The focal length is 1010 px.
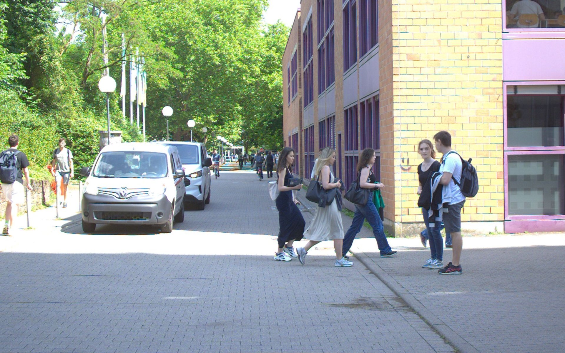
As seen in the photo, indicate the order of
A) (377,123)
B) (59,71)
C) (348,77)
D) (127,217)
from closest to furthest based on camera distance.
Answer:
(127,217) → (377,123) → (348,77) → (59,71)

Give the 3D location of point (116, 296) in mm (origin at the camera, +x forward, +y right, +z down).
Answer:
(10923, -1780, 1329)

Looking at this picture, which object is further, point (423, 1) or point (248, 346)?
point (423, 1)

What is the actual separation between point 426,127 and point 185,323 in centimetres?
992

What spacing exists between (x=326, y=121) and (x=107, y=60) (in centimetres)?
1876

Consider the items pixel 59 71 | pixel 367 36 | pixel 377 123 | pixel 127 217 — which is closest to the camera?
pixel 127 217

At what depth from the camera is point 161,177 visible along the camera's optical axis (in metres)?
20.0

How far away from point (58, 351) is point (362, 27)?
21.3 meters

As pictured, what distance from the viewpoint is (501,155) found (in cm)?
1821

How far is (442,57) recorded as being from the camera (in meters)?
18.2

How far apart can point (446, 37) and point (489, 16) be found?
0.86m

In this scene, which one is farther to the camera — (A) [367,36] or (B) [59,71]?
(B) [59,71]

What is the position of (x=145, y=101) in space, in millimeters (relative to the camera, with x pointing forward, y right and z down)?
(79553, -10626, -5641)

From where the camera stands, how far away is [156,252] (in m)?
15.7

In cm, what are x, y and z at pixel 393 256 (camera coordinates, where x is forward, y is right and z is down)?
(1503, 168, 124)

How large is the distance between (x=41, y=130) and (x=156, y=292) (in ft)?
64.7

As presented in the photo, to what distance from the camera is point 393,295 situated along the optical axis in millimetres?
11183

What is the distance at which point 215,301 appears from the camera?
34.7ft

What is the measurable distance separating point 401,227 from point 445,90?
260cm

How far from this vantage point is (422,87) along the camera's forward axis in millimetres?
18145

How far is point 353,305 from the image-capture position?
1058 centimetres

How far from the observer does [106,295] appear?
1103 cm

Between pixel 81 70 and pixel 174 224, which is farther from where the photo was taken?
pixel 81 70
